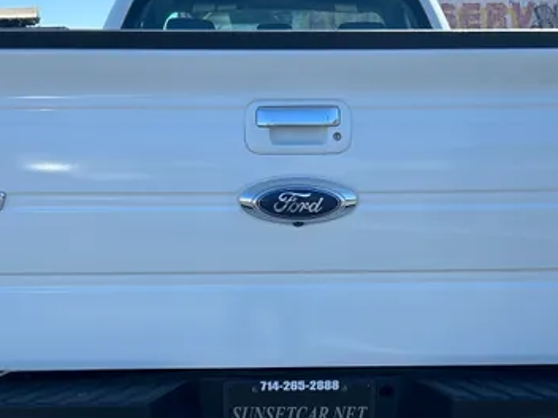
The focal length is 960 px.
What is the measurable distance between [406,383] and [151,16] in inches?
117

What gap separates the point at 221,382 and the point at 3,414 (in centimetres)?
61

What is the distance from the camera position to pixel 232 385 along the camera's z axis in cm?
275

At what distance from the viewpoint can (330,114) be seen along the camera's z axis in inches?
105

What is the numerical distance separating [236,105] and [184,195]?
29cm

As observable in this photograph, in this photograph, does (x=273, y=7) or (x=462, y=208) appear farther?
(x=273, y=7)

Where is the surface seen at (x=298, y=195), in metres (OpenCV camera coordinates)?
(0.05, -0.04, 2.64)

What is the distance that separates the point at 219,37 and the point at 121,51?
27 centimetres

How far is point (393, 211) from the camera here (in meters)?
2.66

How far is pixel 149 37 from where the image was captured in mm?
2641

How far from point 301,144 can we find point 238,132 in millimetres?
177

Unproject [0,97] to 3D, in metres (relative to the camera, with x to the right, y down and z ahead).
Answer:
(-0.76, -0.30, 2.63)

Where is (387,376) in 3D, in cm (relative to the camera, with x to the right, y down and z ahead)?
(32, 49, 278)

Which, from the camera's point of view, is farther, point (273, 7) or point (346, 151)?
point (273, 7)

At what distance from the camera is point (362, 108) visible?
267 centimetres

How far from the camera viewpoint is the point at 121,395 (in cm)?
266

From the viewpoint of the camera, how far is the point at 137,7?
16.7 ft

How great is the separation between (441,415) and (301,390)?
40cm

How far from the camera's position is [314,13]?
5.17m

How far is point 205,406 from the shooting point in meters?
2.78

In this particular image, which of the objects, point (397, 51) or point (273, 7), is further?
point (273, 7)
